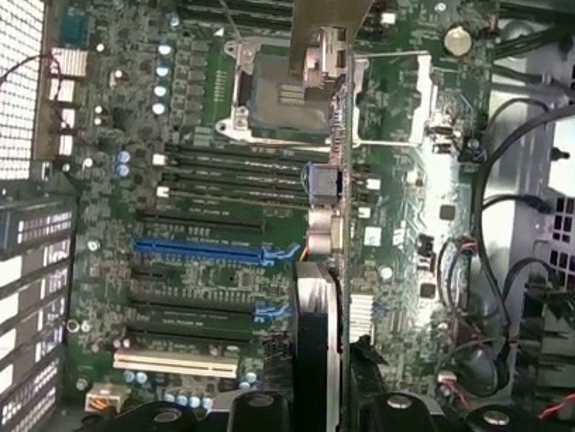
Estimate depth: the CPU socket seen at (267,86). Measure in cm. 38.8 cm
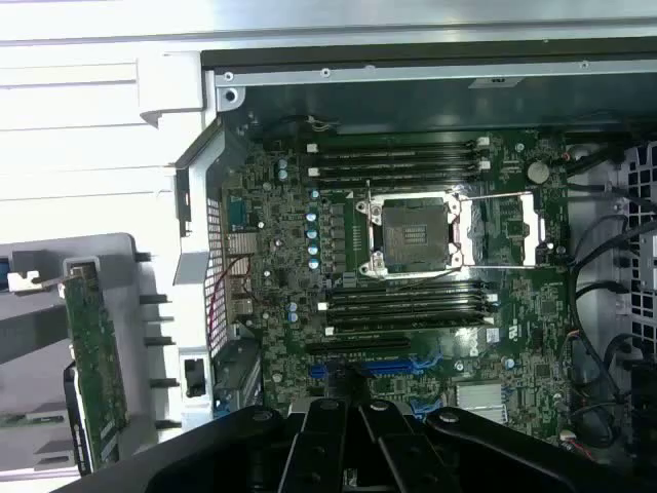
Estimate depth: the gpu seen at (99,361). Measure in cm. 31.4 cm
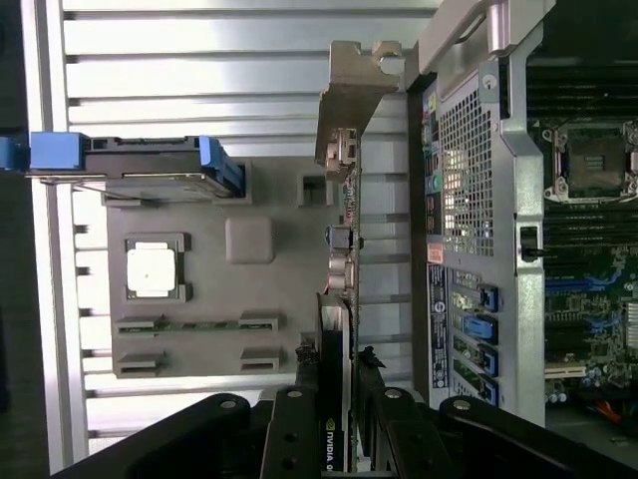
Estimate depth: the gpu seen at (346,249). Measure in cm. 15.0 cm
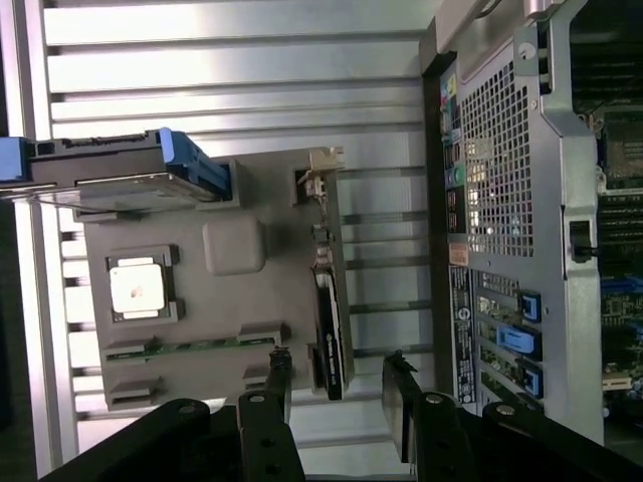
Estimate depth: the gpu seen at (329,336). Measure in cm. 27.0 cm
